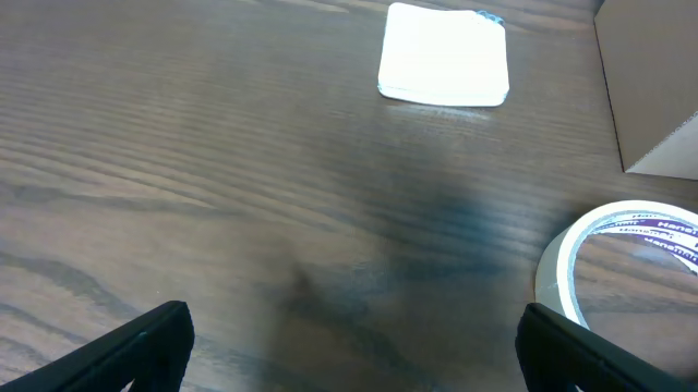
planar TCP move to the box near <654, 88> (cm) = 15.5 to the right, then 4.3 up
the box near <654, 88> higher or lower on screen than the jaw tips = higher
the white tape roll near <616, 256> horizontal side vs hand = right
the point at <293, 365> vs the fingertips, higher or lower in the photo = lower
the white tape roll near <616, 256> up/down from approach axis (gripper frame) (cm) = 3.2 down
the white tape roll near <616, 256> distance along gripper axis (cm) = 7.5
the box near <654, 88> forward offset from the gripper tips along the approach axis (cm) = 11.5
